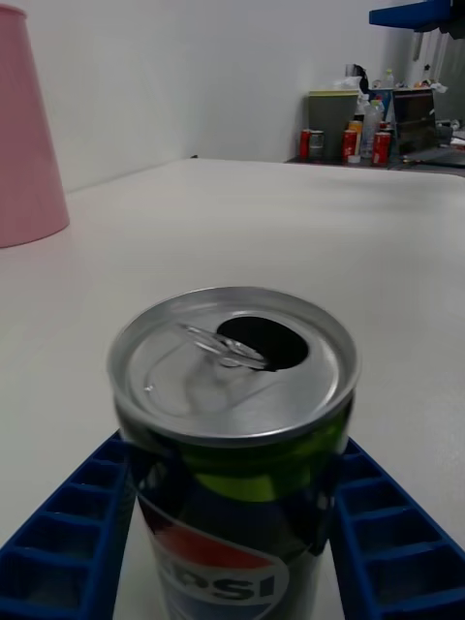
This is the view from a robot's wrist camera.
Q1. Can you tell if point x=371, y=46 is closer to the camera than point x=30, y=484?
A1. No

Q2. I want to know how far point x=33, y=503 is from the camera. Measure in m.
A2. Around 0.16m

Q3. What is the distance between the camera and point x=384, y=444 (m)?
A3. Around 0.18m

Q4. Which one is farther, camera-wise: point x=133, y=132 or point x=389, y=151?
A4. Point x=389, y=151

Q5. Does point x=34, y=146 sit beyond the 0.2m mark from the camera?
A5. Yes

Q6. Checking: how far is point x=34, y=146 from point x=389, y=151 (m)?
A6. Around 1.42m

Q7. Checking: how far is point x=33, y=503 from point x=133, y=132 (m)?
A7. Around 0.74m

